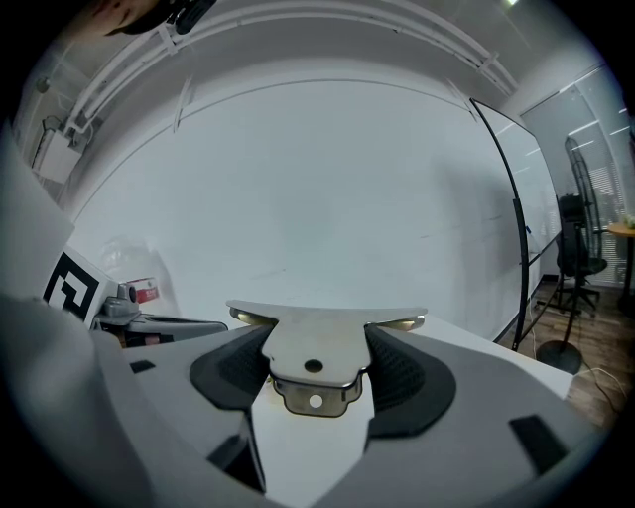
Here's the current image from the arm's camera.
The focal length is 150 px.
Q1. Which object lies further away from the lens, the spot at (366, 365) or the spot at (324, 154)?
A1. spot at (324, 154)

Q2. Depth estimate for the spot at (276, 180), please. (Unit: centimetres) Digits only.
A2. 60.7

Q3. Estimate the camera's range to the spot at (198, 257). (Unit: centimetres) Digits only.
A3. 57.1

